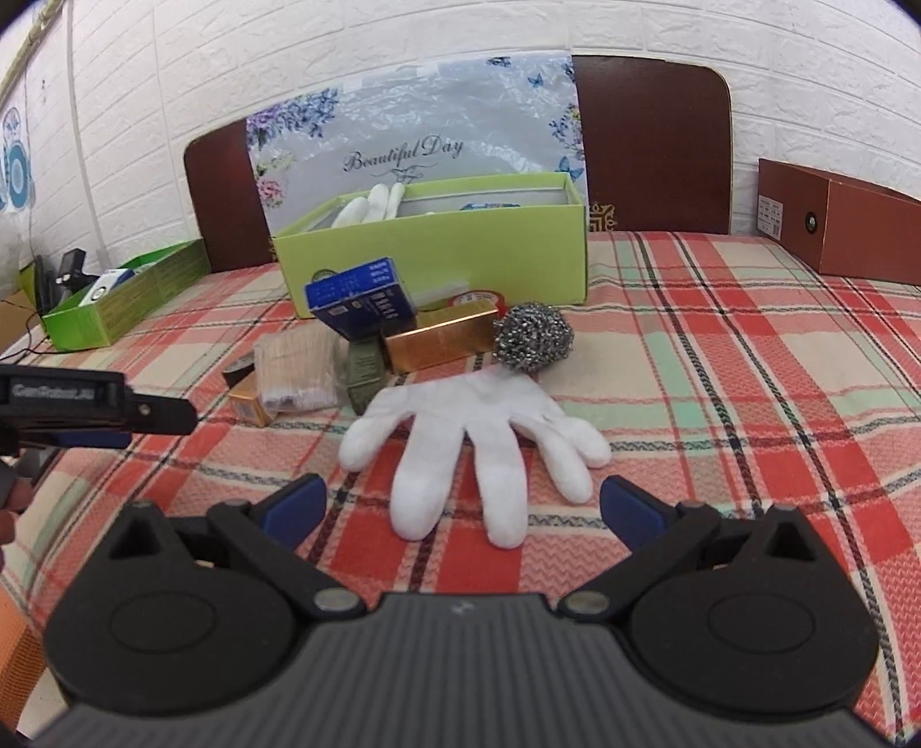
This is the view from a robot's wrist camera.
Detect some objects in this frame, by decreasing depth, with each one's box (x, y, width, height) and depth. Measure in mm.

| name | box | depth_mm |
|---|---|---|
| floral plastic bag | [247, 51, 340, 182] | 466 |
| green open box | [43, 239, 167, 112] | 454 |
| green open box | [273, 173, 314, 144] | 323 |
| gold box | [384, 299, 113, 74] | 289 |
| clear pack of toothpicks | [254, 321, 93, 93] | 276 |
| dark green small box | [347, 338, 40, 77] | 261 |
| gold box | [228, 372, 45, 55] | 259 |
| blue small box | [305, 258, 111, 83] | 246 |
| white glove | [339, 366, 272, 182] | 226 |

